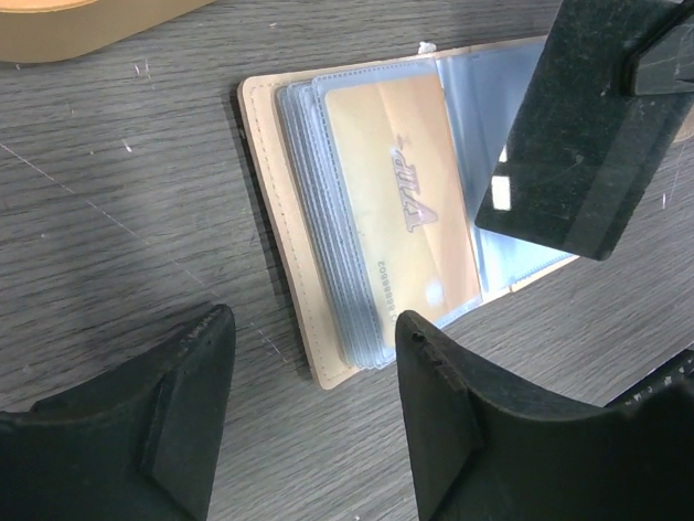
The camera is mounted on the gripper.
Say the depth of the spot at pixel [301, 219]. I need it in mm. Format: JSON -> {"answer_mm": 151}
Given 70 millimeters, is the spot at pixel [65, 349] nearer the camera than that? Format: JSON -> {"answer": false}
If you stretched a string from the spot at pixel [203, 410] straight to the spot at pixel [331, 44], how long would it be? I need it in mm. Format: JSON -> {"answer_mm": 125}
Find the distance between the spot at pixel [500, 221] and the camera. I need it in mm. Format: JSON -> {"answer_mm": 183}
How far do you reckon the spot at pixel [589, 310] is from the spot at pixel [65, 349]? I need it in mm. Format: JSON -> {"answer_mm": 237}
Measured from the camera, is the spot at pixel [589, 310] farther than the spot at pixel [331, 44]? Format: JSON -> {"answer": true}
